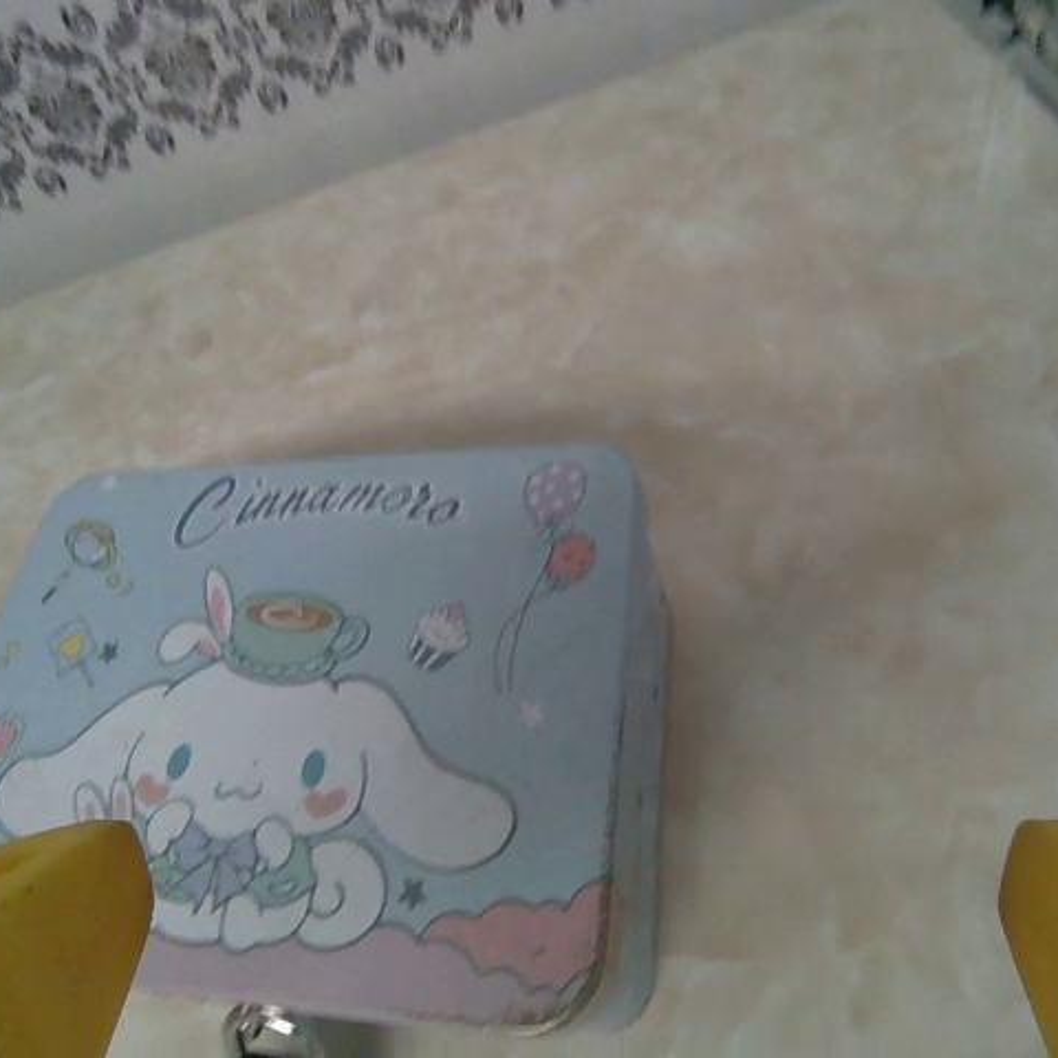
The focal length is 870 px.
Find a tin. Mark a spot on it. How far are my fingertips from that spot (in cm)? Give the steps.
Where the fingertips would meet: at (577, 865), depth ~ 9.3 cm
Tin: at (358, 684), depth ~ 19.5 cm
Ahead = object depth - fingertip depth = 19.5 - 9.3 = 10.2 cm
Right of the fingertips ~ -4.9 cm
Down from the fingertips ~ -0.2 cm
Total distance = sqrt(ahead**2 + right**2 + down**2) = sqrt(10.2**2 + (-4.9)**2 + (-0.2)**2) = 11.3 cm
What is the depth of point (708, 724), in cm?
24.8
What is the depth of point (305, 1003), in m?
0.164
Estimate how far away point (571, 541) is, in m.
0.200
